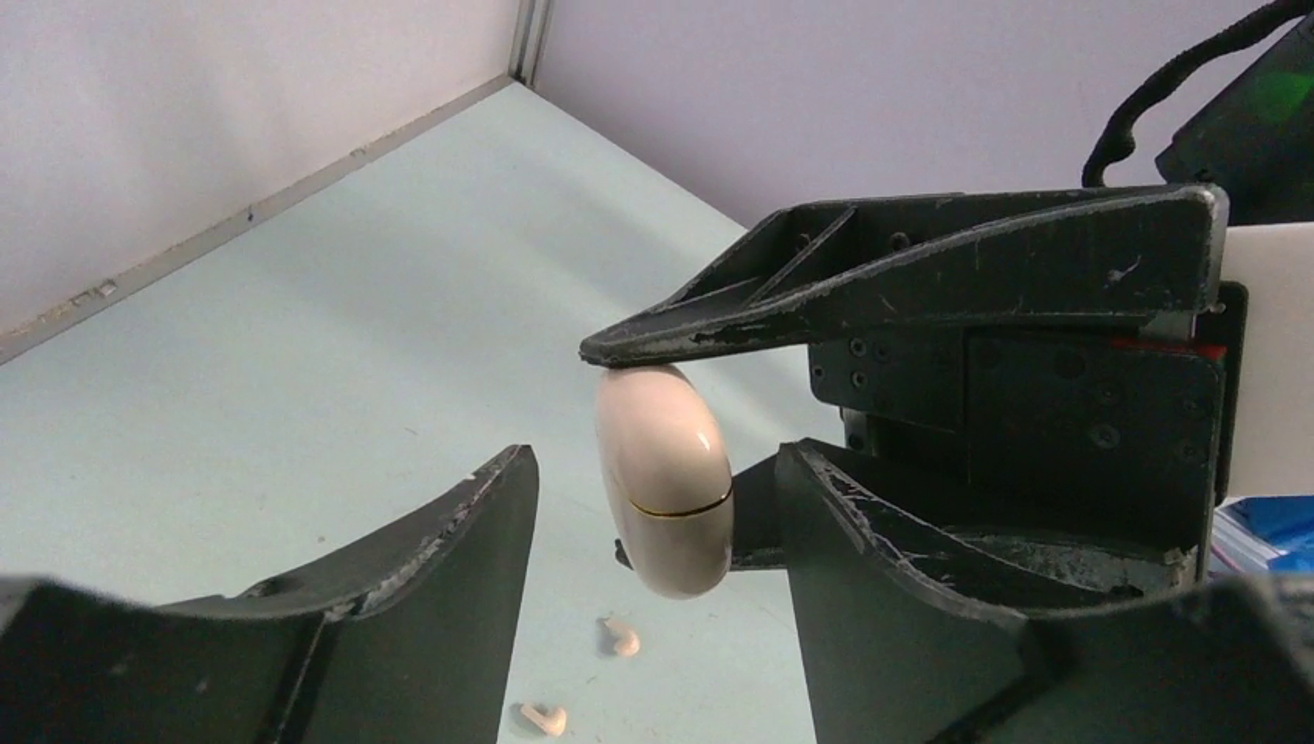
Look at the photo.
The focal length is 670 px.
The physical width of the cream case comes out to 1.0 inches.
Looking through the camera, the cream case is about 5.0 inches away.
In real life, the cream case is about 1.9 inches long.
